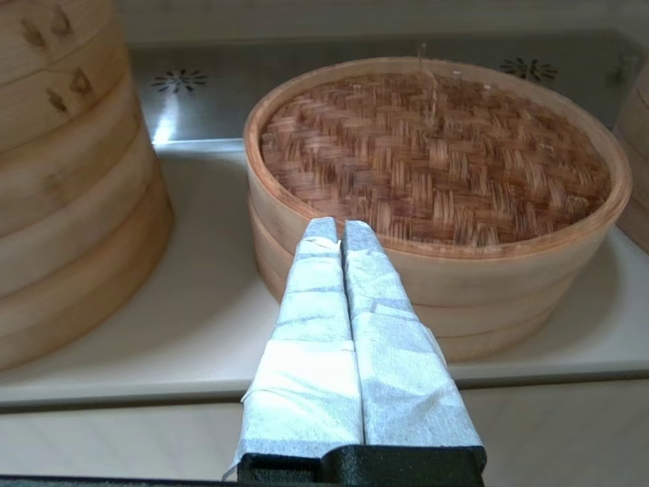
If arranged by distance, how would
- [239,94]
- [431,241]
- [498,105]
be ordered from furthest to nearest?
1. [239,94]
2. [498,105]
3. [431,241]

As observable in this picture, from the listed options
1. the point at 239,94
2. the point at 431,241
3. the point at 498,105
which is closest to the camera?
the point at 431,241

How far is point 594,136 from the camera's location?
339 mm

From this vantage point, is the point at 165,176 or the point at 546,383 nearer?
the point at 546,383

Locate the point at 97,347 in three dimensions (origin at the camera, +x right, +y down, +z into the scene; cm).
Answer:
(-17.1, 7.8, 32.0)

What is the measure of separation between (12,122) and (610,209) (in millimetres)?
345

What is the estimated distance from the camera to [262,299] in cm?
35.5

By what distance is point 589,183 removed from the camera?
0.304m

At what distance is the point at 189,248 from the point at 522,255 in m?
0.274

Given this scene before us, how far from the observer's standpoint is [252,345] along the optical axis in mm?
326

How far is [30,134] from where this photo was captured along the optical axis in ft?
0.763

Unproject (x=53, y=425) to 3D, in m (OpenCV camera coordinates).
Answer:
(-0.208, 0.140, 0.321)

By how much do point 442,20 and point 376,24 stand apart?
115 mm

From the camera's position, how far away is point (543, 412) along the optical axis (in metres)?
0.369

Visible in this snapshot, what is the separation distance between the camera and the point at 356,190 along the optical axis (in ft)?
0.952

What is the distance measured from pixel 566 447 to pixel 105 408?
0.413 meters

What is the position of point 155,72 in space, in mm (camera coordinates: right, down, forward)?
(-258, -261, 656)

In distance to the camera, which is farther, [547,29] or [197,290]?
[547,29]

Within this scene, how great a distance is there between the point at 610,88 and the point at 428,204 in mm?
538

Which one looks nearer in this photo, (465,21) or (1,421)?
(1,421)

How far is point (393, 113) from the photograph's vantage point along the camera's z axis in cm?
34.9

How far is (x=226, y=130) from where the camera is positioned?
0.546 m

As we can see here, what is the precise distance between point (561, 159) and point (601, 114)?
1.207ft
